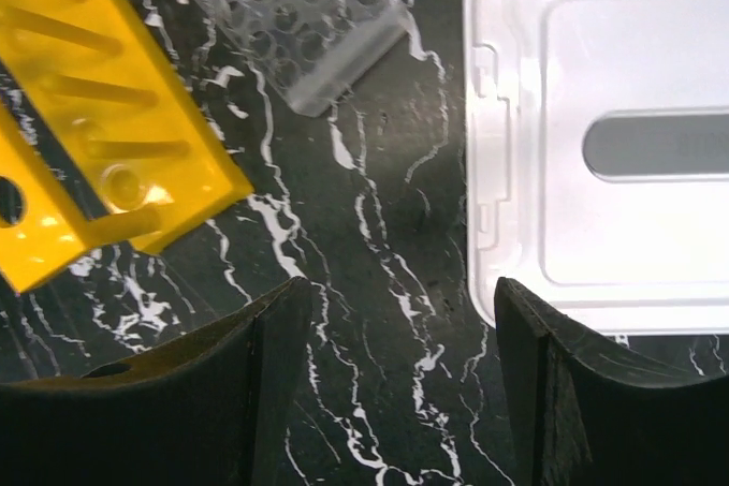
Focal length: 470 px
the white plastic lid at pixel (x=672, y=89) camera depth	9.5in.
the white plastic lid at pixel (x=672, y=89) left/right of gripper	Right.
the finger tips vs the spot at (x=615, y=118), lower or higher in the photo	Lower.
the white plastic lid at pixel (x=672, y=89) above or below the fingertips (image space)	Above.
